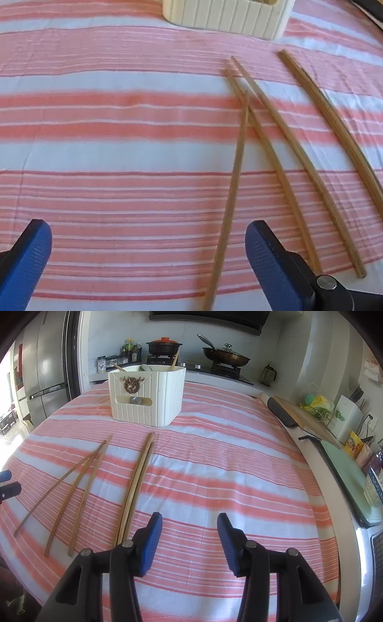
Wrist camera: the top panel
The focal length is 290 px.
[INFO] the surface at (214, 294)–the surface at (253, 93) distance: 18 cm
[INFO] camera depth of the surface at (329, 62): 34 cm
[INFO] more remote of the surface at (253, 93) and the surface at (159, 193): The surface at (253, 93)
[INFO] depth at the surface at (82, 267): 14 cm
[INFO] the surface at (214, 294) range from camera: 15 cm
